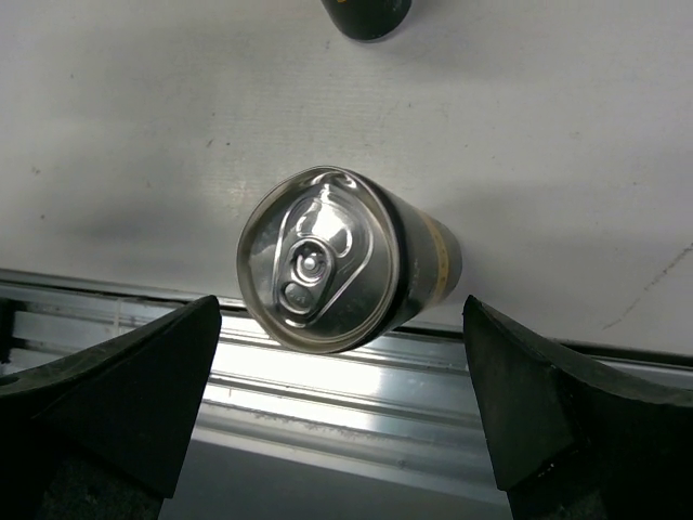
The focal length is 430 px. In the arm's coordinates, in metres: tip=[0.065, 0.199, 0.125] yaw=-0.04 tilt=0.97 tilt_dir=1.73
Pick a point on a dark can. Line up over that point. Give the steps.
Dark can: pixel (340, 262)
Spot straight below the gripper: (340, 310)
Offset right in the image ≈ 0.009 m
Offset up in the image ≈ 0.014 m
Image right, in the arm's axes = (cos(yaw), sin(yaw)) = (cos(-0.04), sin(-0.04)) = (0.999, -0.040)
Image up, in the arm's axes = (-sin(yaw), cos(yaw)) = (0.040, 0.999)
Move = offset right × image right + offset up × image up = 0.009 × (0.999, -0.040) + 0.014 × (0.040, 0.999) = (0.010, 0.014) m
Goal = tip + move = (0.065, 0.199) + (0.010, 0.014) = (0.075, 0.213) m
Distance to move = √(0.010² + 0.014²) = 0.017 m
Lined up to begin with (within 0.02 m)? 0.017 < 0.02, so yes
